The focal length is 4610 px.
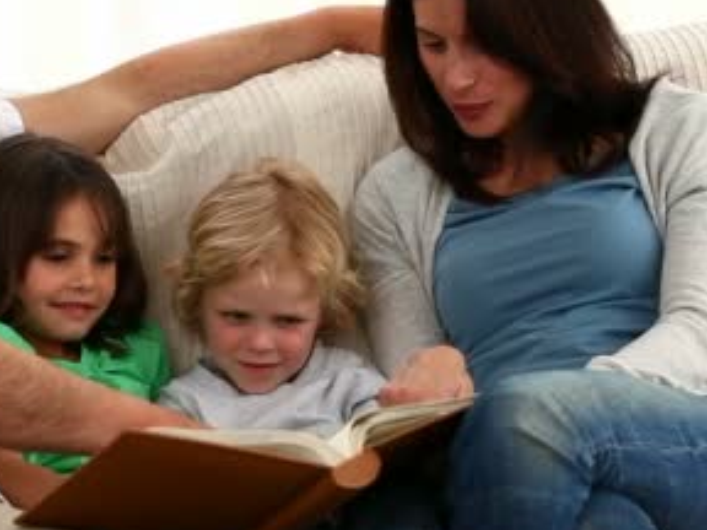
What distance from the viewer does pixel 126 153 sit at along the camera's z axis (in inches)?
228

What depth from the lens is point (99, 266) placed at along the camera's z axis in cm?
535

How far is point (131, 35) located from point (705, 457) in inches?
154

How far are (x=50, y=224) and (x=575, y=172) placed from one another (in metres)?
0.62

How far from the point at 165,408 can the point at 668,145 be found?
805 millimetres

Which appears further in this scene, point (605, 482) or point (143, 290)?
point (143, 290)

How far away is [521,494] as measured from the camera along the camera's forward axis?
14.2ft

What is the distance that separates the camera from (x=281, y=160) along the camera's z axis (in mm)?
5551

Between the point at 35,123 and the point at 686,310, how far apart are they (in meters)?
1.07

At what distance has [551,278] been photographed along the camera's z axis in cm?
524

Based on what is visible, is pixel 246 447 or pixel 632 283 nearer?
pixel 246 447

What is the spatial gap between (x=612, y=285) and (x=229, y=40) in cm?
91

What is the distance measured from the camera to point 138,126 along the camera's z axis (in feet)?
19.1

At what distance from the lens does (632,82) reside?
216 inches

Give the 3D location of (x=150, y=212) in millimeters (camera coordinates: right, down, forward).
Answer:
(-247, -64, 5620)

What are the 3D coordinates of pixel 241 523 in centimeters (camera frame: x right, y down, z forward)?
(-11, 25, 451)

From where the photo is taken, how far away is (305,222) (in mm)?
5290

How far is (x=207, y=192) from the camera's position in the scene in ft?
18.4

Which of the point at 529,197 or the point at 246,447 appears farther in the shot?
the point at 529,197

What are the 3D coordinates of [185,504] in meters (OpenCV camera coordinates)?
(-0.16, 0.23, 4.34)

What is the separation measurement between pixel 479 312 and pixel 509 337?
7cm
